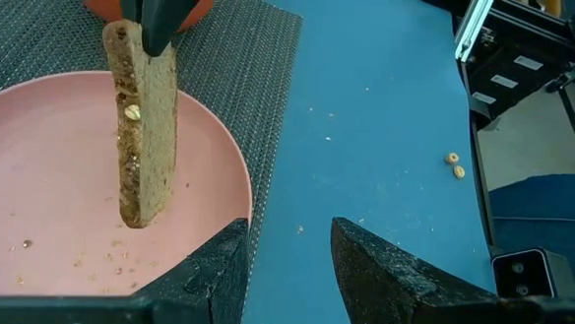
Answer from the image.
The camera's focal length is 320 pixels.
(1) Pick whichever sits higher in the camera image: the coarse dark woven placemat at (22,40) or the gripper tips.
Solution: the coarse dark woven placemat at (22,40)
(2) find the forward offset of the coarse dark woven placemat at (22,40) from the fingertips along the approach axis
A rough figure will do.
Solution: 20 cm
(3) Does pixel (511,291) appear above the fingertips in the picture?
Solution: no
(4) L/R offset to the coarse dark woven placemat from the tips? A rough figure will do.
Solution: left by 22 cm
